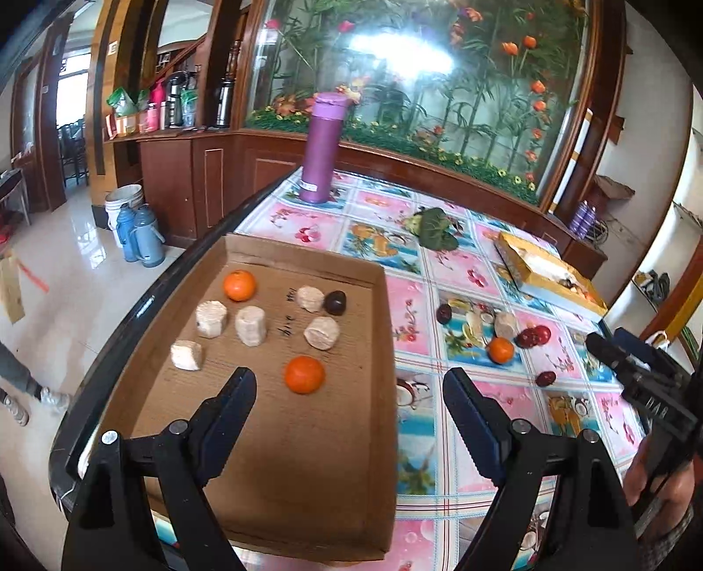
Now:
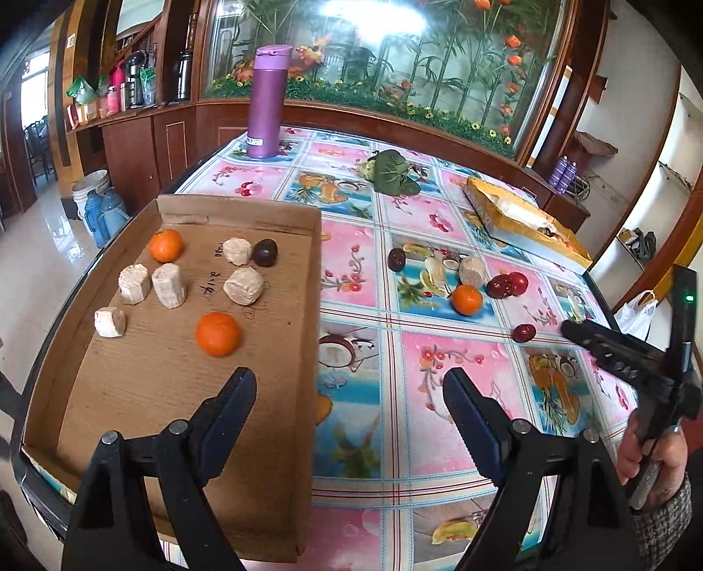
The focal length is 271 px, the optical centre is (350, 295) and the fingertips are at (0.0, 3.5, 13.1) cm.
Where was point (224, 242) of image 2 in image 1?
[297, 289]
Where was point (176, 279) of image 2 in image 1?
[261, 322]
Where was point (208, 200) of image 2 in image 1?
[279, 246]
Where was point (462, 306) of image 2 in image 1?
[497, 356]
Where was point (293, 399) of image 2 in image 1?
[368, 431]
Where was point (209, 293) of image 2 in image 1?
[287, 336]
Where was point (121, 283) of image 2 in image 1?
[199, 317]
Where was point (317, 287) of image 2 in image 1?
[391, 340]
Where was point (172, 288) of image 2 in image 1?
[257, 329]
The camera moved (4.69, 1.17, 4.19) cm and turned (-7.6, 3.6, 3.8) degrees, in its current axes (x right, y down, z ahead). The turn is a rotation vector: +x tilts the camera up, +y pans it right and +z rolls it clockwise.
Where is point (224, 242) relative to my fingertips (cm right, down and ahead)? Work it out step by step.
Match in image 1: (297, 289)
Lens distortion: too large to triangulate
Depth by eye ~ 23.7 cm
Right of the camera ~ -12.1 cm
Down from the camera ~ -5.1 cm
From the fingertips = (right, down, depth) - fingertips = (-12.1, -5.1, 23.7) - (0.0, 3.5, 13.1) = (-12.1, -8.6, 10.6) cm
If I closed now, would that point be between the fingertips? no
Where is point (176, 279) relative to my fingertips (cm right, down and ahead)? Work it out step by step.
Match in image 1: (261, 322)
Lens distortion: too large to triangulate
Depth by eye ~ 18.4 cm
Right of the camera ~ -13.9 cm
Down from the camera ~ -1.3 cm
From the fingertips = (right, down, depth) - fingertips = (-13.9, -1.3, 18.4) - (0.0, 3.5, 13.1) = (-13.9, -4.8, 5.3) cm
If I closed now, would that point be between the fingertips? no
